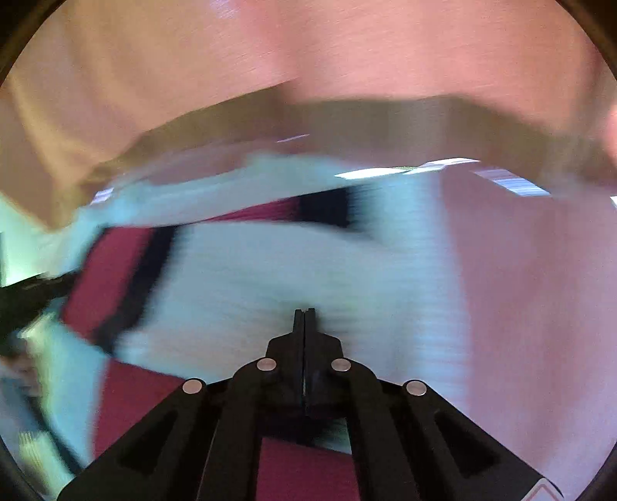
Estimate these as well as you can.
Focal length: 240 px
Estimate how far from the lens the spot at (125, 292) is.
15.6 cm.

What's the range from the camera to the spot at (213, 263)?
15.3 cm.

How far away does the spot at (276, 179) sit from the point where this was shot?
18.3 cm.

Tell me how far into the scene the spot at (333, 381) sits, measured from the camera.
7.7 cm.

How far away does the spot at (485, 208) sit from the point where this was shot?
13.8 cm.

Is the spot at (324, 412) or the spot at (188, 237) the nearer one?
The spot at (324, 412).

